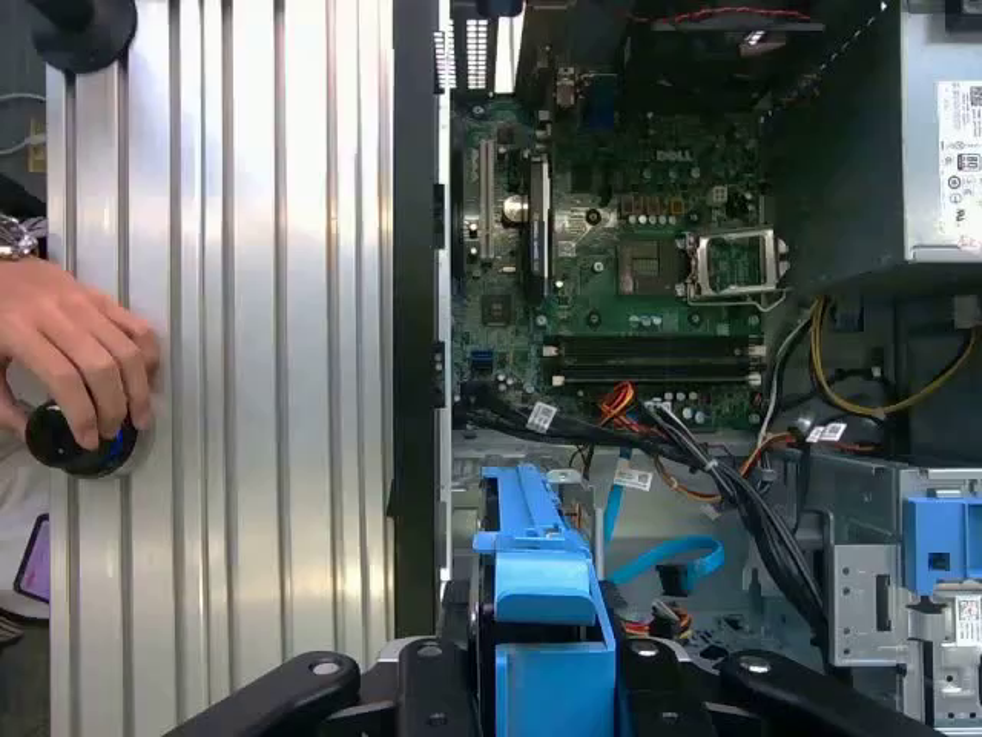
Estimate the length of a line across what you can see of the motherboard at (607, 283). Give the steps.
Real size ~ 20.5 cm
Edge pixels: (603, 394), (614, 115)
Size in the image = sqrt((614 - 603)**2 + (394 - 115)**2) = 279 px
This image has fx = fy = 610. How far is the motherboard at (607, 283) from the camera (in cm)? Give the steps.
Distance from the camera = focal length * real size / size in the image = 610 * 20.5 / 279 = 44.8 cm
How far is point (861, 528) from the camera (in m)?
0.333
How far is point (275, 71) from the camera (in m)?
0.464
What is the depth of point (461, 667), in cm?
10.4
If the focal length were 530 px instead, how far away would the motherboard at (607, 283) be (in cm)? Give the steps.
Distance from the camera = focal length * real size / size in the image = 530 * 20.5 / 279 = 38.9 cm
